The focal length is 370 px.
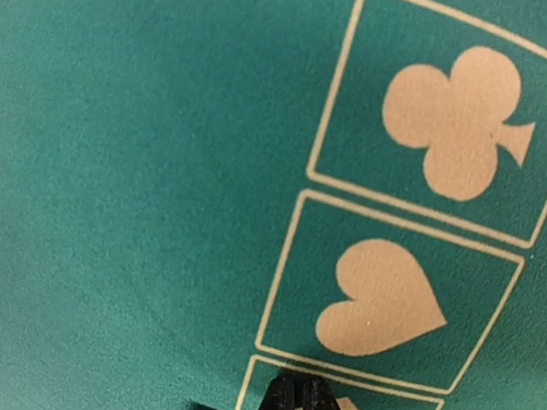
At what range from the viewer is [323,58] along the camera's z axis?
0.226ft

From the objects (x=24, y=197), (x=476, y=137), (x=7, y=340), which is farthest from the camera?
(x=7, y=340)

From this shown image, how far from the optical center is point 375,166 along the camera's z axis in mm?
73

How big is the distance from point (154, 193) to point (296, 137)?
35mm

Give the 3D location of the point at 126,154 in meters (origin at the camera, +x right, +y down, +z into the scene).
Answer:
(-0.034, -0.012, 0.082)

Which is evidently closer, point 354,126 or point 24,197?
point 354,126

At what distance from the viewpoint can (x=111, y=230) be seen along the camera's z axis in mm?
89

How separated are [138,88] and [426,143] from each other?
6.3cm

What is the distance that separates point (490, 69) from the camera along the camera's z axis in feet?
0.20

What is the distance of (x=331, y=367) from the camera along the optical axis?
0.09 m

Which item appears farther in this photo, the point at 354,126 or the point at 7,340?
the point at 7,340

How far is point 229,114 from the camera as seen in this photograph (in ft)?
0.25

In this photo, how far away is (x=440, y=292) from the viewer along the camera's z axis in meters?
0.08

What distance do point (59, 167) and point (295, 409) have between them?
9.1 cm

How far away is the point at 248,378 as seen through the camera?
3.68 inches

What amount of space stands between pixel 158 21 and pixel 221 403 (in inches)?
4.01

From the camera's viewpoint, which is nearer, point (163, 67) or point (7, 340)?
point (163, 67)

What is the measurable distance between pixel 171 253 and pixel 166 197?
14mm

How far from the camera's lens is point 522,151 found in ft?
0.21

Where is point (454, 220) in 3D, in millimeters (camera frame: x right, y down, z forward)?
(38, 3, 72)

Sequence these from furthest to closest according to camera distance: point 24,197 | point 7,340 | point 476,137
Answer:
point 7,340, point 24,197, point 476,137

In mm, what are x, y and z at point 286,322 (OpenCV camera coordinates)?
(3, 28, 86)

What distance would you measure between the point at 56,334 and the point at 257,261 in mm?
78
